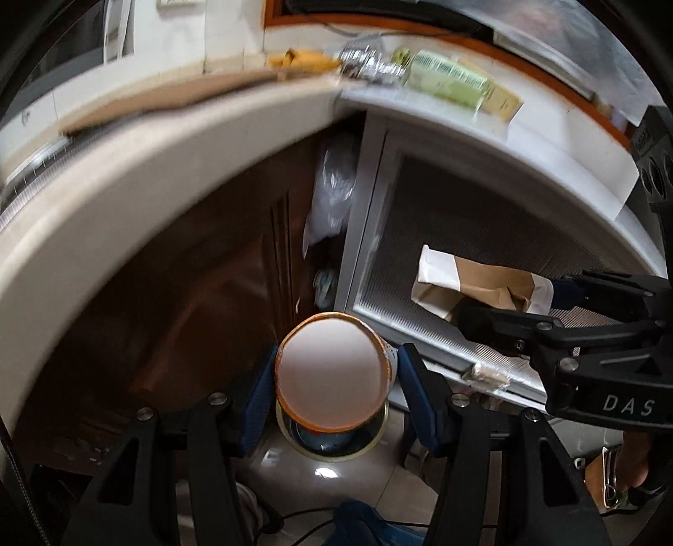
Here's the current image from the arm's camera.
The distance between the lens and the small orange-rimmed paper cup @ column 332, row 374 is 98 millimetres.
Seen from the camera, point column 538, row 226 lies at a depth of 186 millimetres.
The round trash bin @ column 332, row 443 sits 615 millimetres from the camera.
